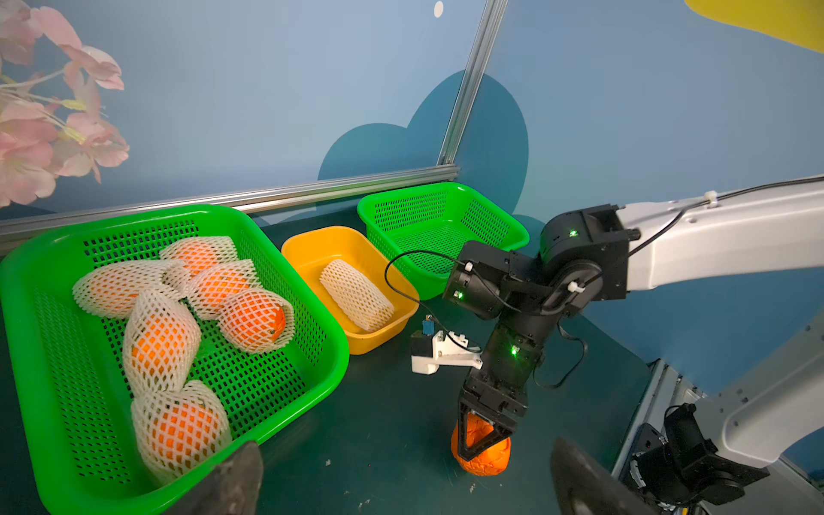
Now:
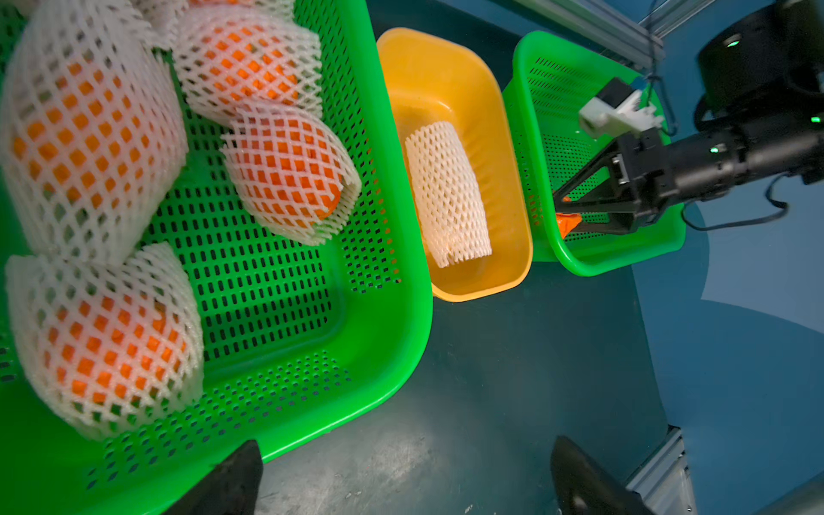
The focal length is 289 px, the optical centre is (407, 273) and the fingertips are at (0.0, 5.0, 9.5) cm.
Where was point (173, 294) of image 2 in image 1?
[208, 400]
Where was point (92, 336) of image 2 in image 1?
[170, 426]
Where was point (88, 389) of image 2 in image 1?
[173, 455]
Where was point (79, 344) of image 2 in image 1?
[165, 432]
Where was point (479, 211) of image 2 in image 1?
[375, 290]
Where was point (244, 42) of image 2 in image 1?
[217, 277]
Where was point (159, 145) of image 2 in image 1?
[186, 337]
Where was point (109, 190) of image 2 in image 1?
[166, 363]
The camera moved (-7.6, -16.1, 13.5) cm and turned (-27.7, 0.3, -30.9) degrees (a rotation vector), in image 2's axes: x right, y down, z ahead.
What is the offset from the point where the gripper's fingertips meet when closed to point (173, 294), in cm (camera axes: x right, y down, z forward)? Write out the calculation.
In image 1: (208, 400)
Lens distortion: small, but non-square pixels can throw off triangulation
Depth ≈ 17.3 cm
Right of the camera ≈ -14.1 cm
Down from the camera ≈ 1.1 cm
From the fingertips = (right, down, depth) − fingertips = (-14.1, 1.1, 17.3) − (0.0, 5.0, 9.5) = (-14.1, -3.9, 7.8) cm
Would closing now pinch that exact spot? no
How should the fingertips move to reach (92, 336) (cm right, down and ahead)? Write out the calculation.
In image 1: (170, 426)
Lens distortion: small, but non-square pixels can throw off triangulation
Depth ≈ 14.1 cm
Right of the camera ≈ -15.5 cm
Down from the camera ≈ 2.9 cm
From the fingertips = (right, down, depth) − fingertips = (-15.5, 2.9, 14.1) − (0.0, 5.0, 9.5) = (-15.5, -2.1, 4.6) cm
Would closing now pinch that exact spot? no
